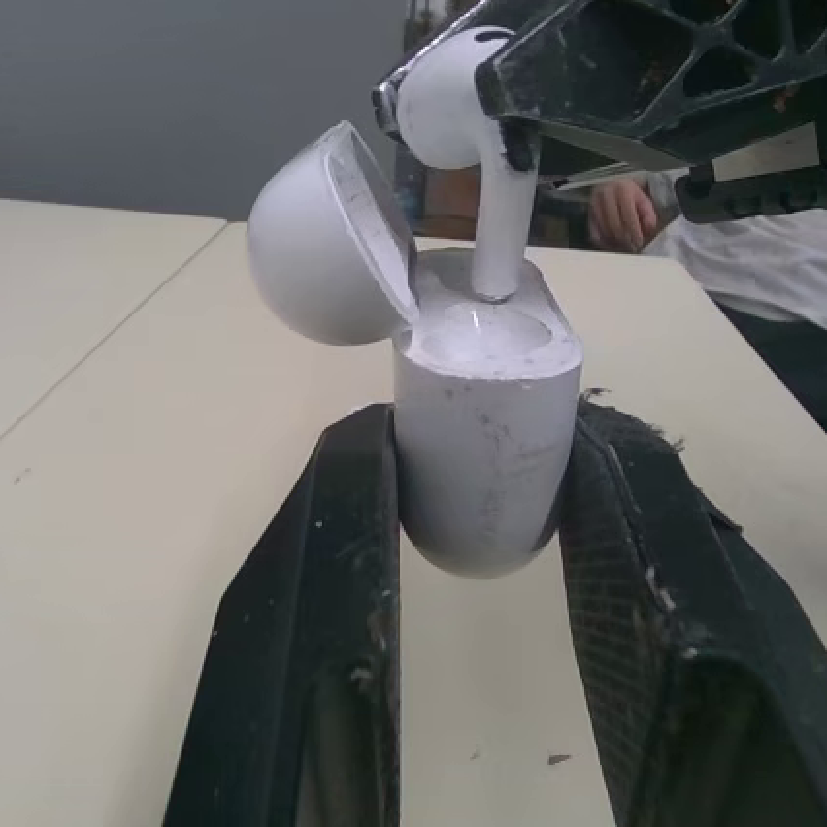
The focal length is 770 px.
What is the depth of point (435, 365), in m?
0.08
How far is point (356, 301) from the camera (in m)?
0.08
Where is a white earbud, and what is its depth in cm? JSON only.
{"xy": [449, 132], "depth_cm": 7.8}
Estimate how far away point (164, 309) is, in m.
0.43
